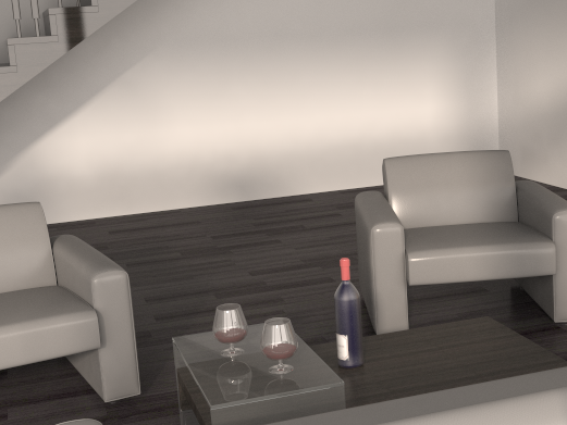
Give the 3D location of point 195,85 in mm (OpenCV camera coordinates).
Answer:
(-691, -1005, 7658)

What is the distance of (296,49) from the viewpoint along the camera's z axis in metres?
7.83

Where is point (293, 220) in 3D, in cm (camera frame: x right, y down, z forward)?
(7, 5, 702)

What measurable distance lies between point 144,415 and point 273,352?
92cm

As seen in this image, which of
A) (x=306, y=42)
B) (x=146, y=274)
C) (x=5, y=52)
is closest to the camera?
(x=146, y=274)

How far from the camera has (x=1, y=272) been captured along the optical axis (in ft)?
13.3

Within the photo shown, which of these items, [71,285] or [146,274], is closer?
[71,285]

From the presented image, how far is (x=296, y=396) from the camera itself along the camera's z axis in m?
2.80

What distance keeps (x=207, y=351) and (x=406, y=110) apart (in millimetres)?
5301

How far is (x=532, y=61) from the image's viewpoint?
7723mm

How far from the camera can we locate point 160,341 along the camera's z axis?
4.47 m

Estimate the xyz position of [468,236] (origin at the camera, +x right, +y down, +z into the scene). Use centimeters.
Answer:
(83, 11, 427)

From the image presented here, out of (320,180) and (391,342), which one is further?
(320,180)

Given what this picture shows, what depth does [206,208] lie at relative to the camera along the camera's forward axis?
7.73 metres

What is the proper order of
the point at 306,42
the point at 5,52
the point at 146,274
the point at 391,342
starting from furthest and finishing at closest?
the point at 306,42 > the point at 5,52 > the point at 146,274 > the point at 391,342

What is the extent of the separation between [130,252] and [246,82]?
2.05 meters

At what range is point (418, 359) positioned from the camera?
3260mm

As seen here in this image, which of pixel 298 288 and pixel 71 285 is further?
pixel 298 288

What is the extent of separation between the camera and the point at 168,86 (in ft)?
24.9

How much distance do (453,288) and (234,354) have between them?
82.5 inches

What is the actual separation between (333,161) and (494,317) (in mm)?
3795

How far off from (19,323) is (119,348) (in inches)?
15.6

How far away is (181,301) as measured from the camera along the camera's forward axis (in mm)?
5107
